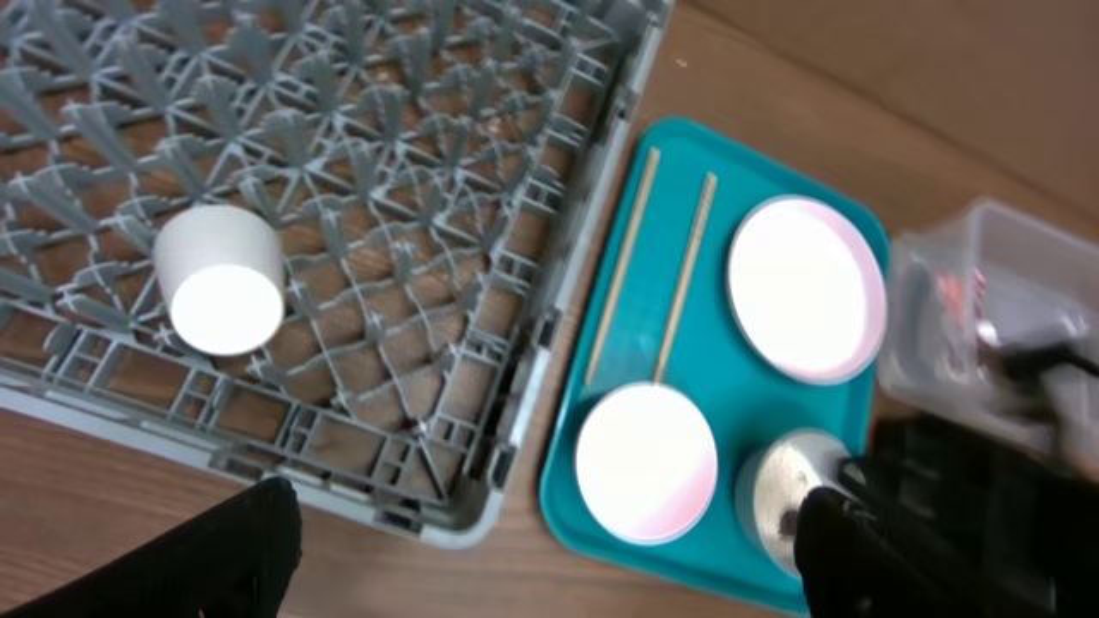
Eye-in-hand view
Q: The pink plate located at x=646, y=452: how wide?
A: 116 mm
B: 65 mm
A: A
Q: What distance is there between the pink plate located at x=646, y=452 and the dish rack located at x=356, y=155?
A: 325 mm
B: 505 mm
A: A
